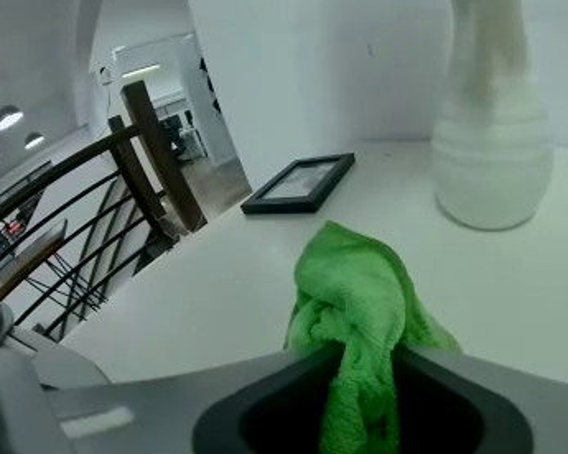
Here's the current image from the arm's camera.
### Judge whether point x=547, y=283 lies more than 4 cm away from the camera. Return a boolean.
True

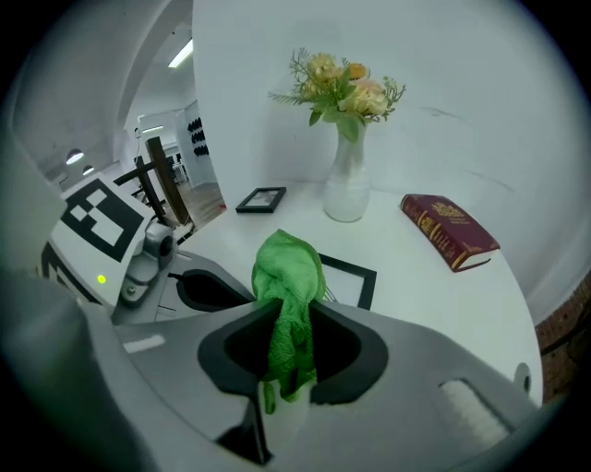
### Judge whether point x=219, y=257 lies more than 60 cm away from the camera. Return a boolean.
False

